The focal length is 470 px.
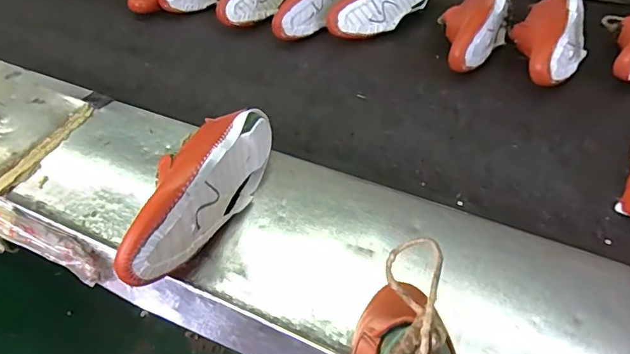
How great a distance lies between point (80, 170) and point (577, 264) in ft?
1.980

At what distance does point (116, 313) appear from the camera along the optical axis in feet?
3.920

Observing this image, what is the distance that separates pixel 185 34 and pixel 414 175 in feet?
1.907

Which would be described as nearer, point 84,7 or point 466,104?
point 466,104

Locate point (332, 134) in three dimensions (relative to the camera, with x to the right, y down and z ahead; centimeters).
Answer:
(2.6, -6.6, 72.0)

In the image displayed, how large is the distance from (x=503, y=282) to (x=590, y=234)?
0.575ft

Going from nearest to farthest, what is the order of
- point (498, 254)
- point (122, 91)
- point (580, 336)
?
point (580, 336) < point (498, 254) < point (122, 91)

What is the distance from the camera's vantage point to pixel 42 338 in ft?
3.806

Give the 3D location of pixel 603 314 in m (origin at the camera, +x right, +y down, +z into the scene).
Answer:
(0.276, 0.132, 0.477)

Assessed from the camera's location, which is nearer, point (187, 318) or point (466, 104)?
point (187, 318)

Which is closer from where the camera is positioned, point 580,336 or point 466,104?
point 580,336

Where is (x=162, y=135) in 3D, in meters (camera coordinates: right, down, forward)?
(-0.220, -0.061, 0.658)

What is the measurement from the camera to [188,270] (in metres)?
0.505

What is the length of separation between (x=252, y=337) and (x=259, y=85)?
1.523ft

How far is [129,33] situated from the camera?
3.132ft

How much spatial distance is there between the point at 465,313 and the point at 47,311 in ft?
3.767

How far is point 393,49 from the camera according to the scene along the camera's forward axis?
89.5 centimetres

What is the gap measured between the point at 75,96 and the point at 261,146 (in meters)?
0.355

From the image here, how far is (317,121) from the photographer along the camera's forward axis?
2.432ft

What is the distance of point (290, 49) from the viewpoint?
89.1cm

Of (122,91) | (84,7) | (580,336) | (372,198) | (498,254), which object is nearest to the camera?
(580,336)

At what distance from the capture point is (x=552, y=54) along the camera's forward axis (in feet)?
2.481

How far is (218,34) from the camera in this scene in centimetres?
93.6
